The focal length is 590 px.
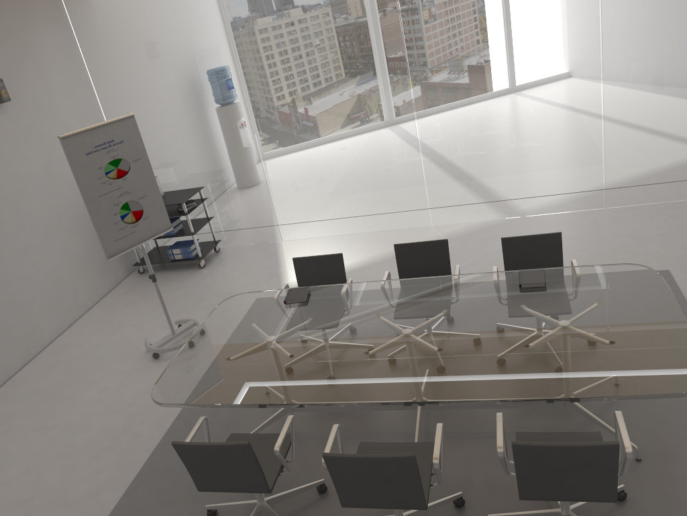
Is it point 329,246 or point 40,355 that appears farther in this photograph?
point 329,246

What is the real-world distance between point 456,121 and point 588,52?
142 centimetres

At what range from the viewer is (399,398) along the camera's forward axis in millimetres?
3050

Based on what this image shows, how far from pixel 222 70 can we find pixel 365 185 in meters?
2.06

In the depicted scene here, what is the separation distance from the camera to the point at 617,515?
301 cm

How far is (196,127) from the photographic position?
7.05 metres

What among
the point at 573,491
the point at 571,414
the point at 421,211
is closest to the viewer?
the point at 573,491

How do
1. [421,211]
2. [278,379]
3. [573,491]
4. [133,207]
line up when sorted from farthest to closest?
[421,211], [133,207], [278,379], [573,491]

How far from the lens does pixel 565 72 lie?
5922mm

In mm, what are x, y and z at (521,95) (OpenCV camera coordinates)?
(1829, -1664, 6109)

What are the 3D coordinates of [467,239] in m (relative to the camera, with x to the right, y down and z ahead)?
(1.33, -0.20, 6.41)

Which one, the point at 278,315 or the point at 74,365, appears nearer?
the point at 278,315

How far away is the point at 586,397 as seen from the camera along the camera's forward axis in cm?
278

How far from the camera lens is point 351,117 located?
260 inches

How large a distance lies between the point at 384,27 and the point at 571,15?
1.82m

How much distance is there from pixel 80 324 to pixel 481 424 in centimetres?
457

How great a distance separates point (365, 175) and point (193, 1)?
2640 millimetres

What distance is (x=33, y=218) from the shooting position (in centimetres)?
607

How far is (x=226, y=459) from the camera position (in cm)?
294

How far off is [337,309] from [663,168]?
413cm

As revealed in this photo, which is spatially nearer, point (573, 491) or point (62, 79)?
point (573, 491)

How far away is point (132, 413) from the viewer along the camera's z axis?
4.69 meters

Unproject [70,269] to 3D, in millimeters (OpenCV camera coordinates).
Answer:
(-2987, 121, 6501)
